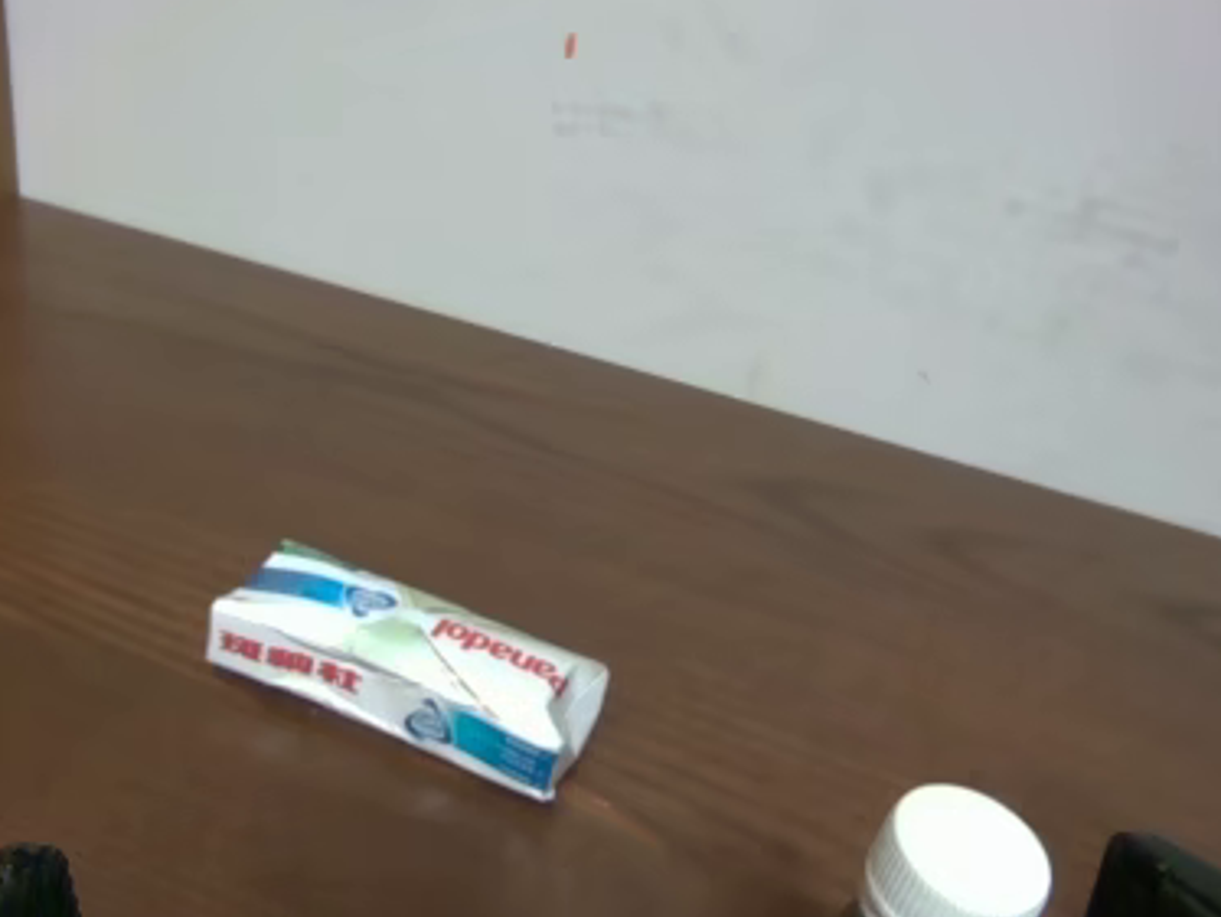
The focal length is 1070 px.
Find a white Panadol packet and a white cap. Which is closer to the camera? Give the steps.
White Panadol packet: pixel (406, 670), depth ≈ 32.3 cm
White cap: pixel (951, 879), depth ≈ 18.2 cm
Compare the depths: 18.2 < 32.3
Closer to the camera: white cap
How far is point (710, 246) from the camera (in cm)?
57.4
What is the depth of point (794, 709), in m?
0.389
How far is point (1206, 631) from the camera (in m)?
0.486
